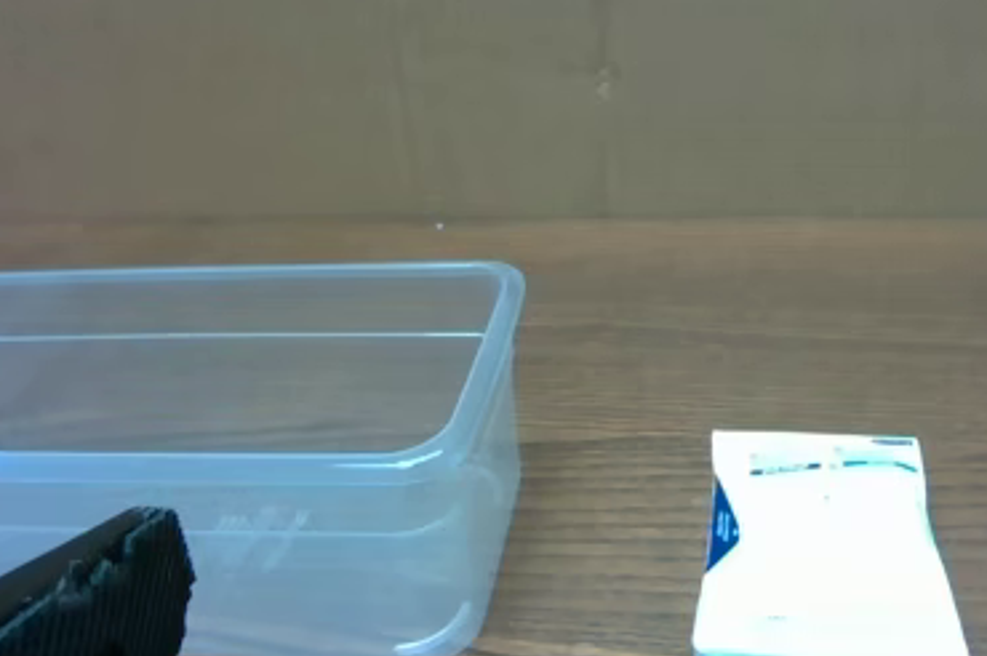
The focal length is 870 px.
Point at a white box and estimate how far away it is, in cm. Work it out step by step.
Location: (828, 628)
Endpoints: (705, 577), (945, 577)
Size in pixels = 945 - 705 = 240 px
Real size ≈ 7.5 cm
Distance = focal length · real size / size in pixels = 870 · 7.5 / 240 = 27.2 cm
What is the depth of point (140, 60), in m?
0.666
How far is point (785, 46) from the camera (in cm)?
57.8
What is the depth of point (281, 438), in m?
0.420
